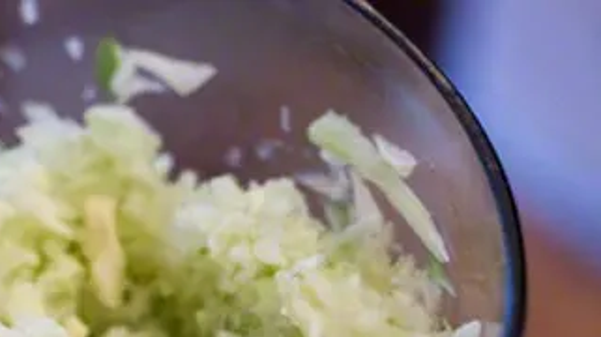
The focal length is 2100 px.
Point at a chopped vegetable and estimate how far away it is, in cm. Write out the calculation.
Location: (379, 175)
Opposite edges: (322, 117), (448, 261)
Apparent size = sqrt((448 - 322)^2 + (261 - 117)^2) = 191 px
Actual size ≈ 2.6 cm
Distance from the camera = focal length * actual size / apparent size = 2100 * 2.6 / 191 = 28.6 cm
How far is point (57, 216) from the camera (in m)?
0.30
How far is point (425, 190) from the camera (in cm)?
27.3
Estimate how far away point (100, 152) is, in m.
0.31
